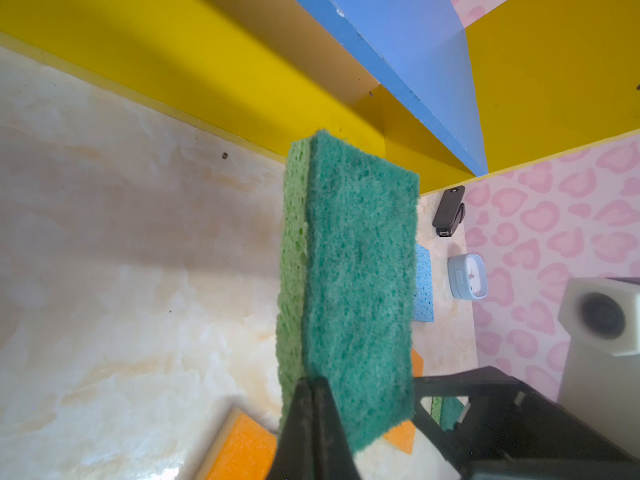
Query: Does point (239, 403) appear deeper in the image than point (313, 326)?
Result: yes
Query: Point (156, 57) and point (535, 152): which one is nearer to the camera?
Result: point (156, 57)
Query: Between point (535, 152) and point (239, 403), how far is it?
Result: around 38.1 centimetres
Query: Can you tell how far point (95, 85) is from the camera?
Result: around 17.6 centimetres
Query: Which is at less depth: point (532, 350) or point (149, 377)?
Result: point (149, 377)
Query: dist point (149, 377) to point (532, 350)?
Result: around 76.4 centimetres
Query: What distance is there between point (156, 57) and point (95, 85)?
Result: around 4.7 centimetres
